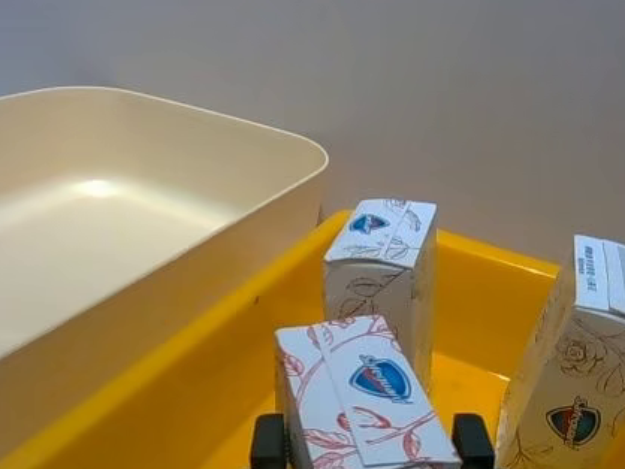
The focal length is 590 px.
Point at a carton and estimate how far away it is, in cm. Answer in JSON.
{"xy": [377, 462], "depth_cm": 13.7}
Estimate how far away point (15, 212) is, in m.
0.431
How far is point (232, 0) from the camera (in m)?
0.379
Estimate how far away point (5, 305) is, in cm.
34.5
